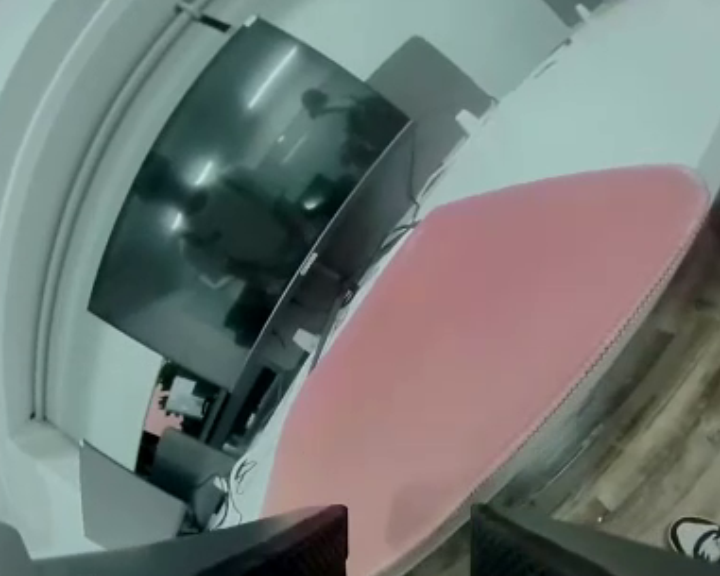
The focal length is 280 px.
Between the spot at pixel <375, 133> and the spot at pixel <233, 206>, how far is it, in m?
0.27m
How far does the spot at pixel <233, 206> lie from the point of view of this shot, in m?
0.50m
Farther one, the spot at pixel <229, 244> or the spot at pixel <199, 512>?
the spot at pixel <199, 512>
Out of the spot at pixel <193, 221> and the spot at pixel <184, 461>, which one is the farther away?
the spot at pixel <184, 461>
